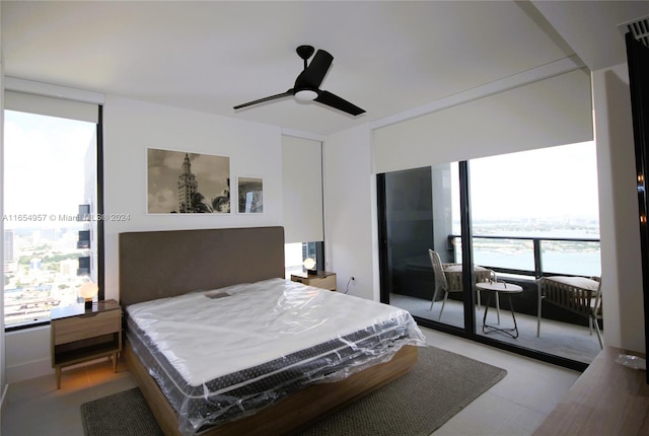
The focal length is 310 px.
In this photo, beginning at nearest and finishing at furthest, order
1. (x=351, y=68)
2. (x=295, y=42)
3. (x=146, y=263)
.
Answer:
(x=295, y=42) < (x=351, y=68) < (x=146, y=263)

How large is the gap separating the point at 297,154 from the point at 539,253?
341 cm

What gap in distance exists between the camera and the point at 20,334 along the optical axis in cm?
281

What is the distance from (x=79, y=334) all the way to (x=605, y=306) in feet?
14.3

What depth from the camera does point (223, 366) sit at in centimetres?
177

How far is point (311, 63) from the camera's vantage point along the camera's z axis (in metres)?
2.16

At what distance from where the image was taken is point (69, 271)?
10.3ft

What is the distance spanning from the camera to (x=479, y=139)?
10.8 feet

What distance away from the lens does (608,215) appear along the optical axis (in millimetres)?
2389

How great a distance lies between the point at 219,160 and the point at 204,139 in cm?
31

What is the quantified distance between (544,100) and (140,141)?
4120 mm

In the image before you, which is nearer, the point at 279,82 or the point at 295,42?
the point at 295,42

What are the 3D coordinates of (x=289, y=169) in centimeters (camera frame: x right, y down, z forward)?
(-53, -73, 471)

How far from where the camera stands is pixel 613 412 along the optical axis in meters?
1.46

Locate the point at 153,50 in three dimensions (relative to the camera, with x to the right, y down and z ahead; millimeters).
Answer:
(-1337, -1313, 2422)

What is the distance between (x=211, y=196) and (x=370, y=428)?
3008 mm

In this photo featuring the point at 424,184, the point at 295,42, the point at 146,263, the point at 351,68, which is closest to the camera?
the point at 295,42

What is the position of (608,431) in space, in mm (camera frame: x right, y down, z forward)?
(1222, 917, 1330)

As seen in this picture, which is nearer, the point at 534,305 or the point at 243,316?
the point at 243,316

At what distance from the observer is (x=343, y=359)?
2.20 m

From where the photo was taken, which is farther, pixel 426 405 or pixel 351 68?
pixel 351 68

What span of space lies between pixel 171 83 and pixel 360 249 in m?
3.12

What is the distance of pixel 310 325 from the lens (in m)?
2.38
